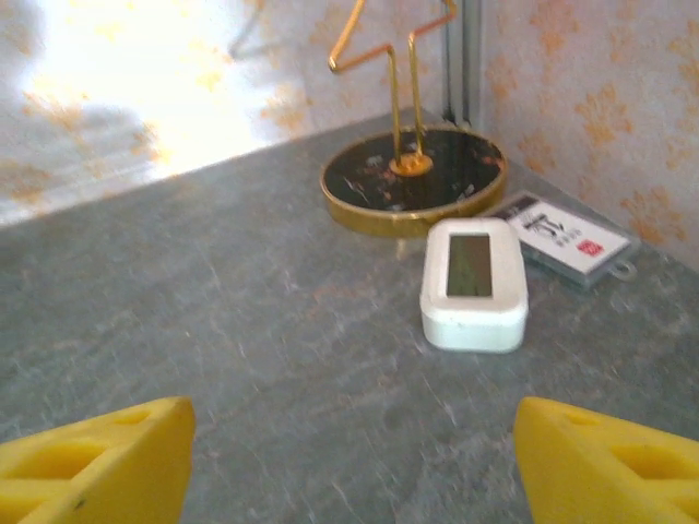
Camera-to-pixel x=322, y=313 range? approx. 26.8 cm
Distance of the card at pixel x=571, y=238 from the lens? approx. 27.0 cm
What depth would a depth sensor at the camera report for pixel x=225, y=346? approx. 25.9 cm
Give the depth of pixel x=439, y=213 relative to the camera. approx. 30.0 cm
How much farther into the scene does pixel x=172, y=129 lie than pixel x=279, y=205? approx. 6.9 cm
